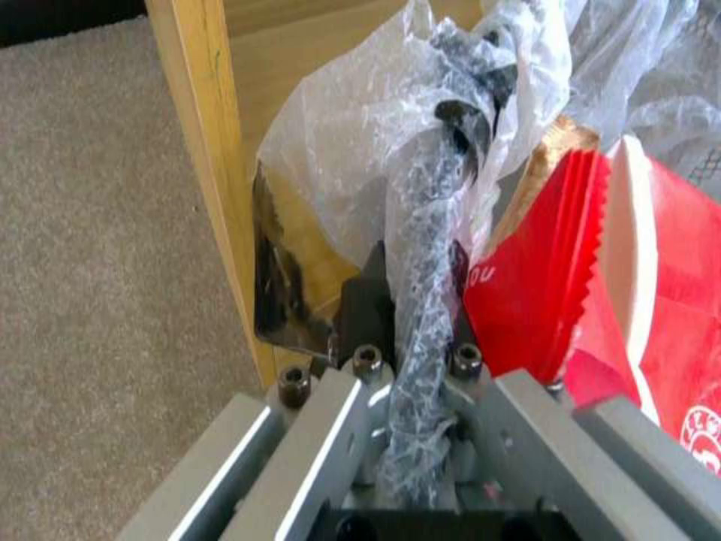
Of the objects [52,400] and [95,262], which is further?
[95,262]

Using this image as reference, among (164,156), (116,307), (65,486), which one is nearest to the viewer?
(65,486)

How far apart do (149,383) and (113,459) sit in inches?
2.17

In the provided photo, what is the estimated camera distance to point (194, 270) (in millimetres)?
400

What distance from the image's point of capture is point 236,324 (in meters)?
0.383

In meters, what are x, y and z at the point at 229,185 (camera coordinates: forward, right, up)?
(0.181, -0.064, 0.032)

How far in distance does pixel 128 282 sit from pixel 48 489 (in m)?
0.153

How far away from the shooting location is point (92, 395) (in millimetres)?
336

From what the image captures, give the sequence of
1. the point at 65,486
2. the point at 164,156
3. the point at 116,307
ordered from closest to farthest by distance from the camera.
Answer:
the point at 65,486, the point at 116,307, the point at 164,156

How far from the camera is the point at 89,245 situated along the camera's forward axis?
393 millimetres

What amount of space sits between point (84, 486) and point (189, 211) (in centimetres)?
22.8

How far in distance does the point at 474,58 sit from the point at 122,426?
1.201 ft

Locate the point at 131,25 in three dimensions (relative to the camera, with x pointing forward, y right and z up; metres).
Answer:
(0.537, -0.338, 0.275)

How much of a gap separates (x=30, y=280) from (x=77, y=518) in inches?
7.58

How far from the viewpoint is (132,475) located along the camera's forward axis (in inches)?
12.46

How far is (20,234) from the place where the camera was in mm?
386

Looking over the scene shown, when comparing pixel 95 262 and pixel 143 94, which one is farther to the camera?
pixel 143 94

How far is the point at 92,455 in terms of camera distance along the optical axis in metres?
0.317

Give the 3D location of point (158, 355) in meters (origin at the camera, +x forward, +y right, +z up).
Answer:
(0.359, -0.199, -0.063)

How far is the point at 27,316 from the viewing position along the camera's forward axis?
35.5cm

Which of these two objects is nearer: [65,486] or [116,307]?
[65,486]

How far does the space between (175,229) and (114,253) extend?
0.209 feet

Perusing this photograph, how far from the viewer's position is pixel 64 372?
1.117ft
